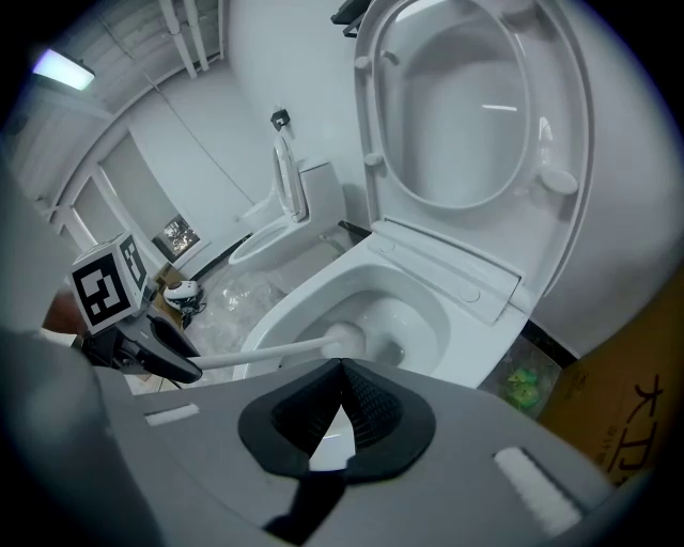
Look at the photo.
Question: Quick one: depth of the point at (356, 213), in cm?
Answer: Depth: 107.9 cm.

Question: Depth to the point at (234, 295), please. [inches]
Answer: Its depth is about 52.1 in.

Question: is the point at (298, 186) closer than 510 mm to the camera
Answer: No.

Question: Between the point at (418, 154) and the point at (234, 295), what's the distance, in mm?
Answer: Roughly 1611 mm in a straight line.

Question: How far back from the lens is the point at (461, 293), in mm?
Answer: It's 215 mm away.

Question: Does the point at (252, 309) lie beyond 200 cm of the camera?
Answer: No.

